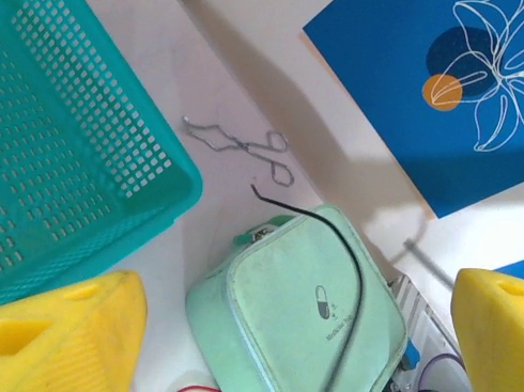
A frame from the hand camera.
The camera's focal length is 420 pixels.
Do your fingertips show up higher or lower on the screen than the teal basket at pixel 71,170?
In the image, the fingertips appear lower than the teal basket at pixel 71,170.

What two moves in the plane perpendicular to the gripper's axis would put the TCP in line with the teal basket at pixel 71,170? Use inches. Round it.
The gripper should go 10 inches left and 6 inches down.

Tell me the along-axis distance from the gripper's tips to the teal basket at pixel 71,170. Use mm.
327 millimeters forward.

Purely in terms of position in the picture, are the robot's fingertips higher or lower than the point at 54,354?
The robot's fingertips are higher in the picture.

